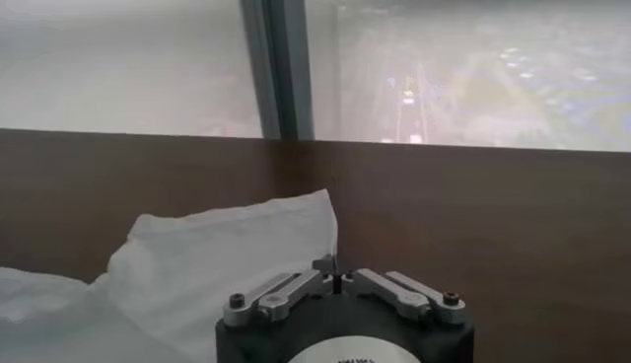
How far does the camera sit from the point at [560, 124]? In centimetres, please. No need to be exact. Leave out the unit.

48

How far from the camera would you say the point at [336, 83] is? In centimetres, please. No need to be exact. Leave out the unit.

53

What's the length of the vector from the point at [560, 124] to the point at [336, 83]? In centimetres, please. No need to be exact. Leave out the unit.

34

